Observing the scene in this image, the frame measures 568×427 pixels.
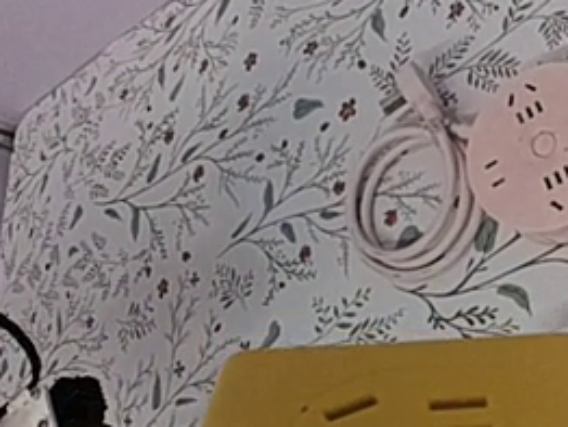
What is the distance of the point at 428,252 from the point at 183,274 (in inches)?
10.11

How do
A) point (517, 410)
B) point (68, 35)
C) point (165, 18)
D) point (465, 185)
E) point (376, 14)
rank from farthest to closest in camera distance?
point (68, 35) → point (165, 18) → point (376, 14) → point (465, 185) → point (517, 410)

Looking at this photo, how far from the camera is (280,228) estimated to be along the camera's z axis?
1.846 feet

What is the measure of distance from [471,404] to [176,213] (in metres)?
0.588

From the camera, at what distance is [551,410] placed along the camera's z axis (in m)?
0.087

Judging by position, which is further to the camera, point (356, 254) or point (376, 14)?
point (376, 14)

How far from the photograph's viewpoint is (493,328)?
1.349 ft

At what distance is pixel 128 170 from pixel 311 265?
0.971 ft

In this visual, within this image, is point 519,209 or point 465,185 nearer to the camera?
point 519,209

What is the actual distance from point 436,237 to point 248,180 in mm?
205

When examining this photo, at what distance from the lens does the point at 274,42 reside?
0.632 meters

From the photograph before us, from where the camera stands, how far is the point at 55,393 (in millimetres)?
423

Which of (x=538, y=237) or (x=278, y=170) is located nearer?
(x=538, y=237)

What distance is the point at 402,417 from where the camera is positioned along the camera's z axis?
0.299ft

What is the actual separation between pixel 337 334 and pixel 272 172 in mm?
154

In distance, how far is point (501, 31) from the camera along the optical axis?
46.3cm

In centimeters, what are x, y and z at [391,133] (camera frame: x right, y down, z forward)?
(7.1, -5.4, 49.0)

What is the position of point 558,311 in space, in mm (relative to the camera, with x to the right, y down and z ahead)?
(150, 53, 384)

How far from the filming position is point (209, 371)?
0.581 metres

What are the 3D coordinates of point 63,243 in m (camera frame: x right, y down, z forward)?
(-0.250, 0.031, 0.817)

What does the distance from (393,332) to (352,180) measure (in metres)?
0.113

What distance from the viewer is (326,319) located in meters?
0.505

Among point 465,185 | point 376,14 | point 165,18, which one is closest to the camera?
point 465,185
